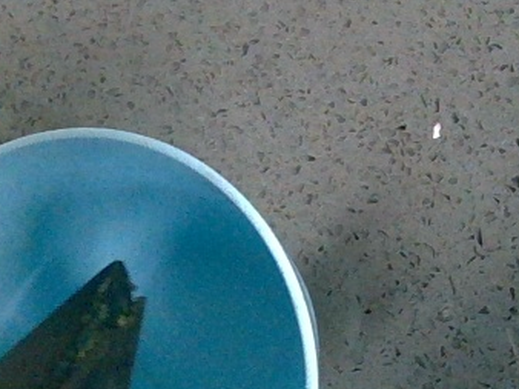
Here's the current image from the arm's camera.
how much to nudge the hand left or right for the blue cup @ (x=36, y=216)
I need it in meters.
0.062 left
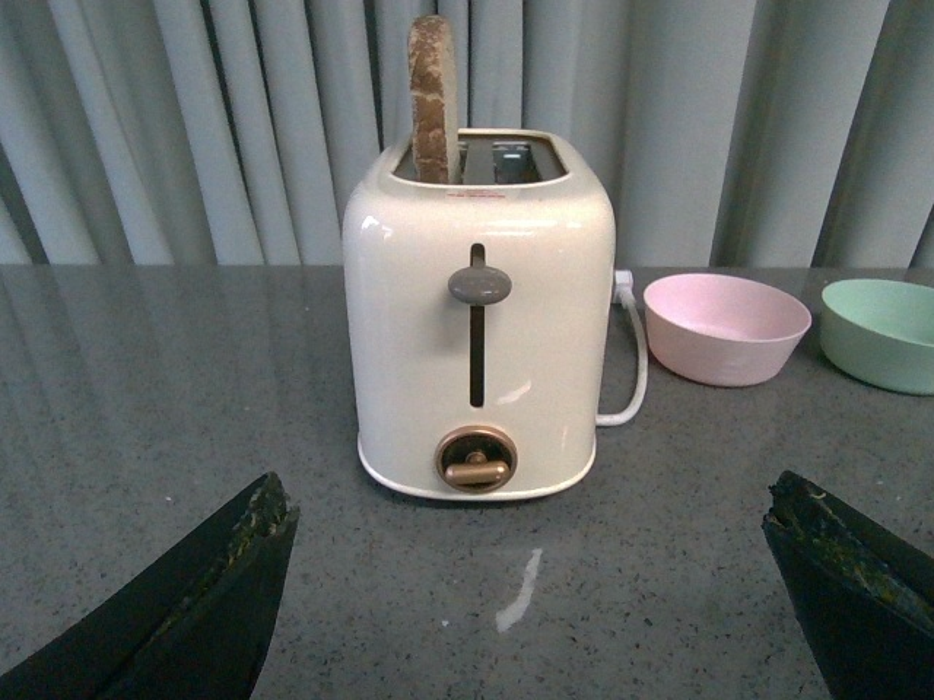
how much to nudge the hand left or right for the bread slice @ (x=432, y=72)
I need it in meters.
0.026 left
